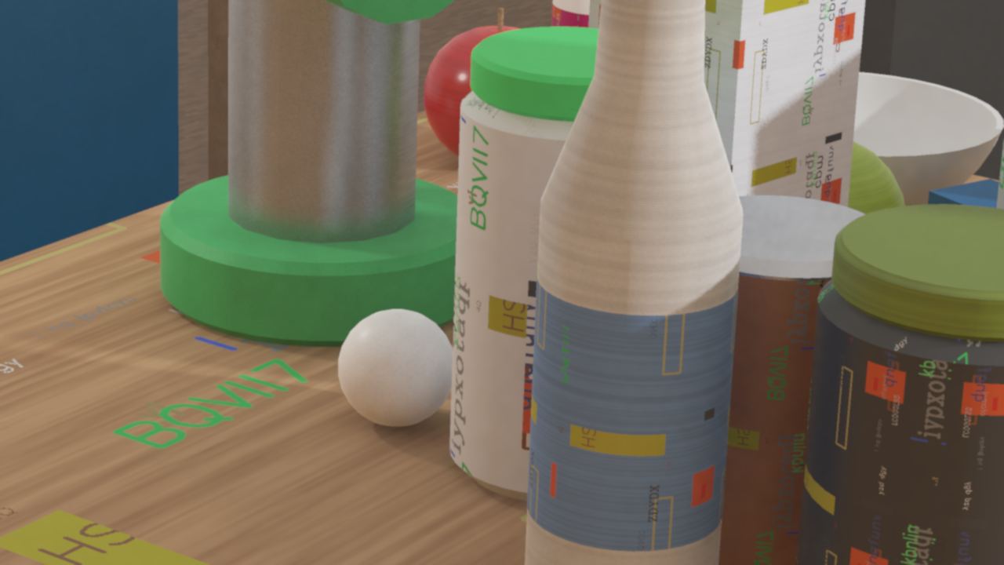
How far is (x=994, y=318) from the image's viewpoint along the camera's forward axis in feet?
2.436

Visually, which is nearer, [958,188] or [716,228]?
[716,228]

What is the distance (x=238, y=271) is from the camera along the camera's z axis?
1.049 m

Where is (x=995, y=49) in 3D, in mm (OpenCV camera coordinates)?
(724, -341, 3946)

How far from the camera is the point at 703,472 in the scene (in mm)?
802

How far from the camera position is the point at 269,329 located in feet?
3.454

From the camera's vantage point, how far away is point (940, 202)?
1149 millimetres

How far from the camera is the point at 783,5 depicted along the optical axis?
3.112 feet

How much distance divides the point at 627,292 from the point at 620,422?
41mm

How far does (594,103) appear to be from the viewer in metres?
0.776

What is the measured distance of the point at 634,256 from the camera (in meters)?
0.769

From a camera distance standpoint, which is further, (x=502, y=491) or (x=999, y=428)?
(x=502, y=491)

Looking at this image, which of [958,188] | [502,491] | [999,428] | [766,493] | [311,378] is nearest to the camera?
[999,428]

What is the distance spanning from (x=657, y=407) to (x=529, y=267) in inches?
4.73

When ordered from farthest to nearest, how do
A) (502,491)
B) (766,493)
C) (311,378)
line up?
(311,378)
(502,491)
(766,493)

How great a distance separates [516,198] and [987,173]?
3.224 m

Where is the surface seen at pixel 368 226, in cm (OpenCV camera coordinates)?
(-5.3, -2.2, 107.1)

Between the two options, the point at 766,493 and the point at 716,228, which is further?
the point at 766,493

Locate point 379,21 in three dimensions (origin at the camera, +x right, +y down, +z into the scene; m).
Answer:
(-0.047, -0.099, 1.025)

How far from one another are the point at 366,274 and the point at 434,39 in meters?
3.806

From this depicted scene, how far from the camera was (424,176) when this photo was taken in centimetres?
126.8

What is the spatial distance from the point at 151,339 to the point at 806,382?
0.314 metres

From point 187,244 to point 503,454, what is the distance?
0.679ft
